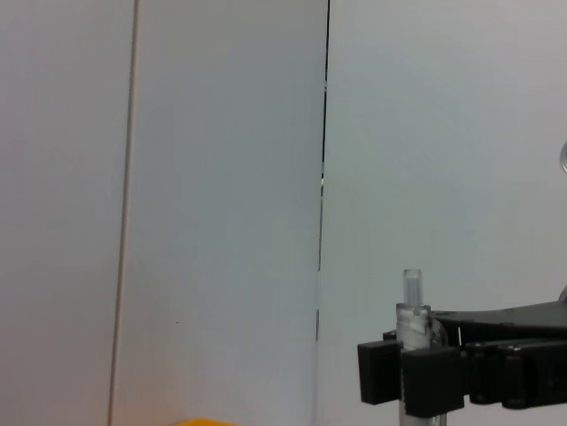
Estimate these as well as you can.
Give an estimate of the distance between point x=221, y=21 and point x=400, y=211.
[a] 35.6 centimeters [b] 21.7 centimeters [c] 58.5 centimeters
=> a
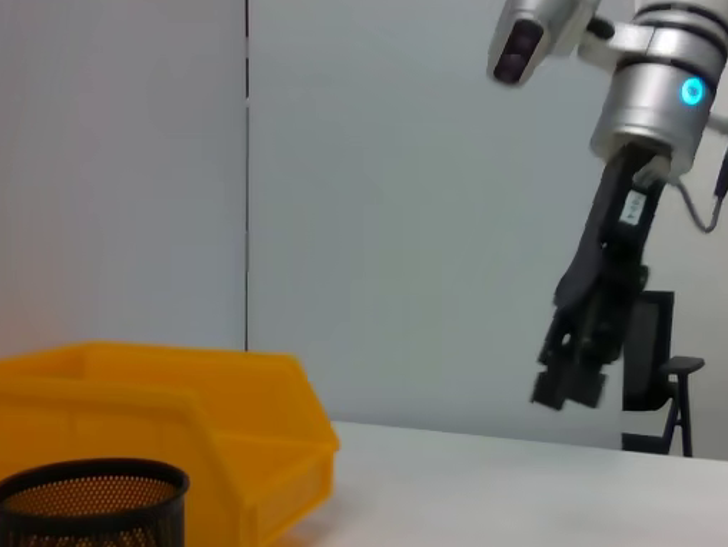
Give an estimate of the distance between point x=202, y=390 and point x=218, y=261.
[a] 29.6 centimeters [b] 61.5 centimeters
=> a
